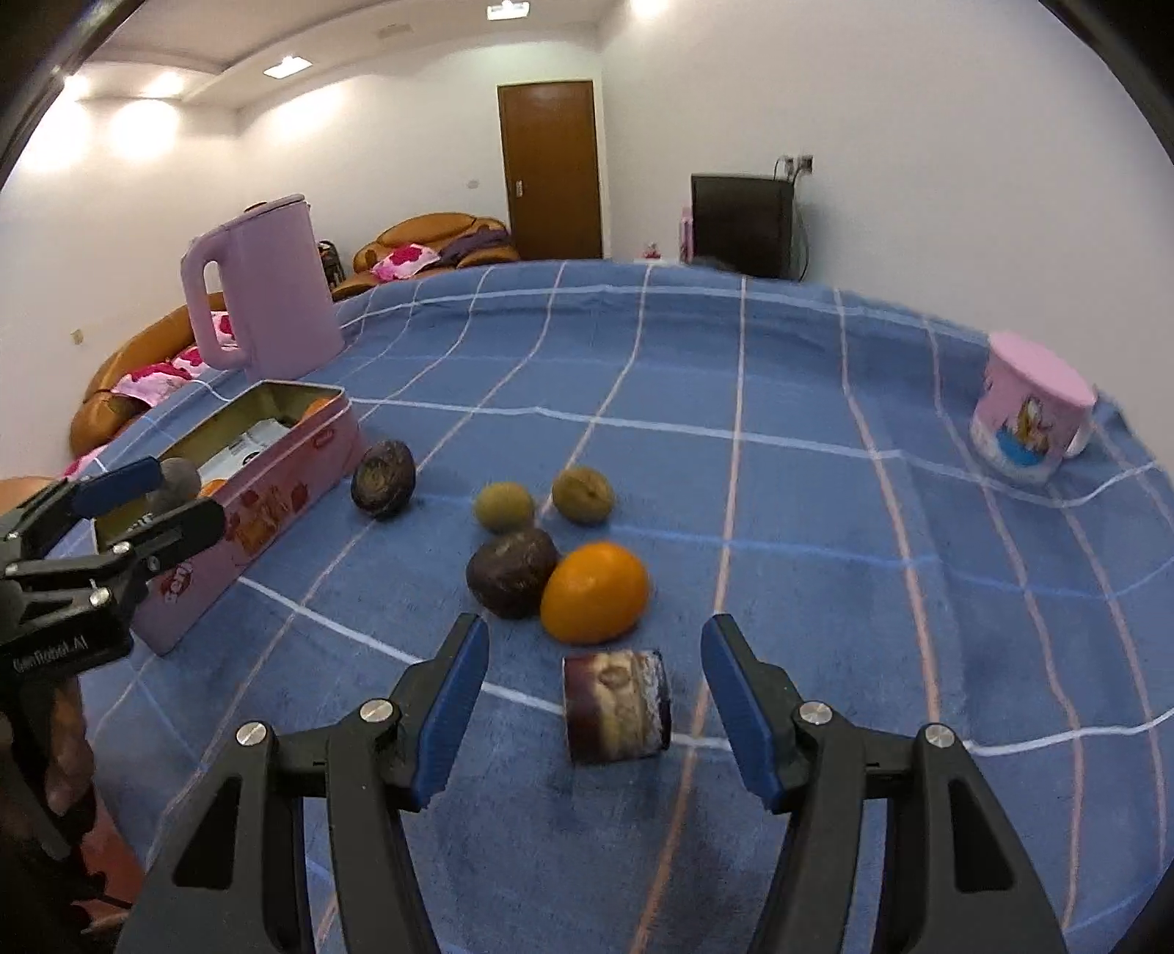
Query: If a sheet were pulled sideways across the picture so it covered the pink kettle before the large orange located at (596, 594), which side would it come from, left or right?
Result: left
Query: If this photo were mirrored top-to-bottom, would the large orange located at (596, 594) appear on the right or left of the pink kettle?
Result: right
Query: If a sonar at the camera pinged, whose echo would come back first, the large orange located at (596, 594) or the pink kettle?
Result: the large orange
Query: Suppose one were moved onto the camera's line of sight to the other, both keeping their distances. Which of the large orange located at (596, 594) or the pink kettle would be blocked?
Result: the pink kettle
